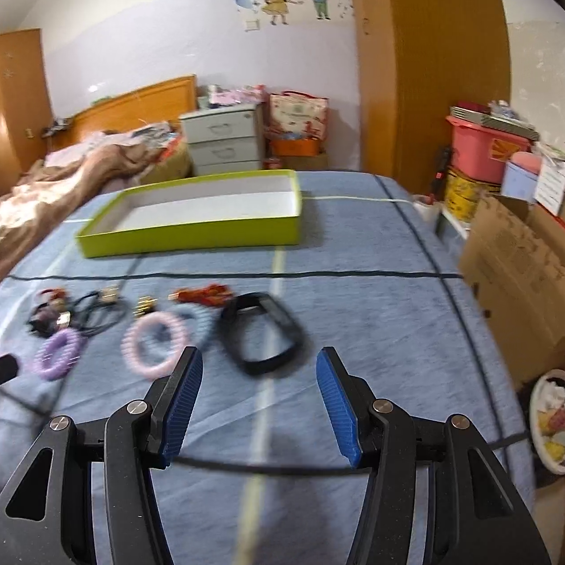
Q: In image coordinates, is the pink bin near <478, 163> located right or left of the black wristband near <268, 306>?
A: right
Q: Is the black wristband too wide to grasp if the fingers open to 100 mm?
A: No
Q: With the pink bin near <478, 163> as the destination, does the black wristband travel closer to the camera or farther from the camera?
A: farther
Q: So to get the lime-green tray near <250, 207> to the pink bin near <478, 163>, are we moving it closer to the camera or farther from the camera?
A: farther
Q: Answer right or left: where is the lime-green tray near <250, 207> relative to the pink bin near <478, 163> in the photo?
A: left
